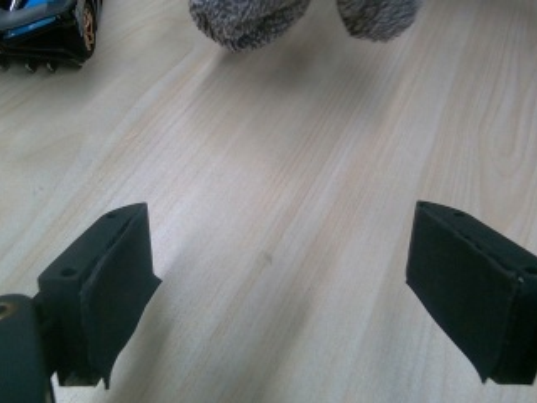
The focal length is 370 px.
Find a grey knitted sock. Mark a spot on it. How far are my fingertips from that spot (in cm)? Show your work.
Where the fingertips would meet: pixel (276, 225), depth: about 11.4 cm
Grey knitted sock: pixel (244, 24), depth: about 14.8 cm
Ahead = object depth - fingertip depth = 14.8 - 11.4 = 3.4 cm
Right of the fingertips: about -1.0 cm
Down from the fingertips: about -8.0 cm
Straight-line distance = sqrt(ahead^2 + right^2 + down^2) = sqrt(3.4^2 + (-1.0)^2 + (-8.0)^2) = 8.7 cm
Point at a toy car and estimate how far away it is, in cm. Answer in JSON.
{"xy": [34, 32], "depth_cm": 13.3}
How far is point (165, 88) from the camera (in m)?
0.165
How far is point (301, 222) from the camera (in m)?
0.145
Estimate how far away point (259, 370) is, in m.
0.117
